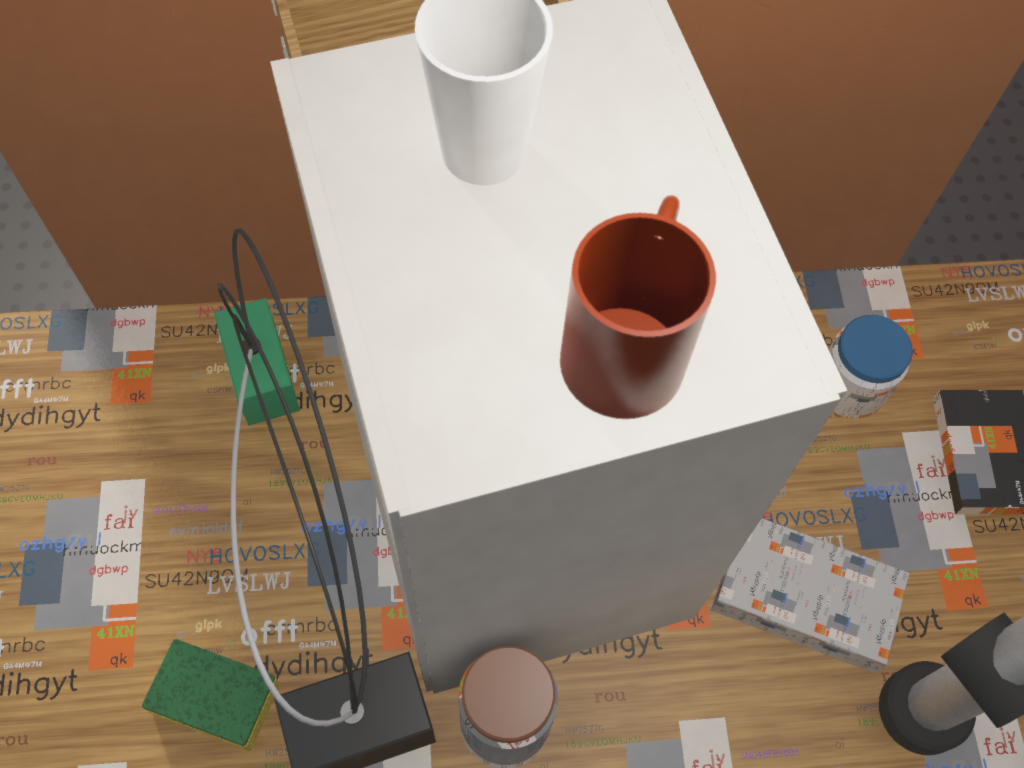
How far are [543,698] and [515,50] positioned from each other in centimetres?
50.5

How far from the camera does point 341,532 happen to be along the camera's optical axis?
3.666 feet

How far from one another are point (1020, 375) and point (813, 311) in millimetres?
223

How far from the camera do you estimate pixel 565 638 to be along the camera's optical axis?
3.297ft

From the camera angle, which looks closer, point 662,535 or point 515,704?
point 662,535

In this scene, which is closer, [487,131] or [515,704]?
[487,131]

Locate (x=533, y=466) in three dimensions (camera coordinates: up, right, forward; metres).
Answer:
(-0.045, 0.012, 0.627)

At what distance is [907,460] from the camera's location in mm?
1166

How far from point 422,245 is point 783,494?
59.4 cm

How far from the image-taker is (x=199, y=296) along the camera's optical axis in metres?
1.590

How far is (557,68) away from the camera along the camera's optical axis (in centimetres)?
74.8

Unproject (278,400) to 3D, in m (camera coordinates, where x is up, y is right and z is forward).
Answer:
(-0.016, -0.230, 1.135)

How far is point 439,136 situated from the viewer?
68.4 centimetres

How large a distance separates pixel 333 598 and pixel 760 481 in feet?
1.620

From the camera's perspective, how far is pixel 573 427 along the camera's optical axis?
637 mm

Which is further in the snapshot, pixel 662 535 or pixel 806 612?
pixel 806 612

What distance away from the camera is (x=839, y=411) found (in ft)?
3.851

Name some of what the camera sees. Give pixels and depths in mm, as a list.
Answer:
- cup [483, 106]: 626 mm
- jar [870, 363]: 1106 mm
